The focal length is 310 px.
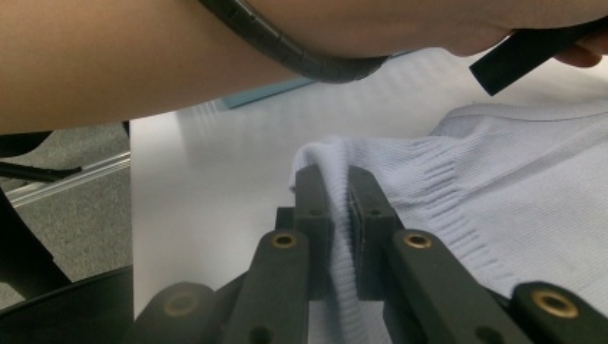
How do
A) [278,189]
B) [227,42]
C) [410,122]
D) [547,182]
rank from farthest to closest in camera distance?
[410,122] → [278,189] → [547,182] → [227,42]

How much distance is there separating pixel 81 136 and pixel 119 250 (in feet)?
2.54

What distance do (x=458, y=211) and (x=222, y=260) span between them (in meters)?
0.12

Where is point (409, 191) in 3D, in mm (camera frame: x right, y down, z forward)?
(54, 10, 159)

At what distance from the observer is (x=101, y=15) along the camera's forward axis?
113 millimetres

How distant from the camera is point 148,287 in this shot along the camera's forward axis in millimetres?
160

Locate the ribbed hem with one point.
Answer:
(337, 273)

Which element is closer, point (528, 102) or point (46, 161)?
point (528, 102)

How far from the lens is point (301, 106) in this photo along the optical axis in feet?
0.80

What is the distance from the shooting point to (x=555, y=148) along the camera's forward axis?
0.17 meters

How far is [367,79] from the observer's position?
25.9 centimetres

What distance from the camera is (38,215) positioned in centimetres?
119.7

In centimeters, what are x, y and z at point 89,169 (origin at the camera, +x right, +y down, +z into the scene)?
(-92.0, -0.7, 133.1)

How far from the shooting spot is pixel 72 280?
0.99 metres

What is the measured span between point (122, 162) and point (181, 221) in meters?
1.35

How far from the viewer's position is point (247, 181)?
0.20m

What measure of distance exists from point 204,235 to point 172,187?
4.8 cm

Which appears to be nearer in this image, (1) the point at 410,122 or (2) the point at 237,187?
(2) the point at 237,187
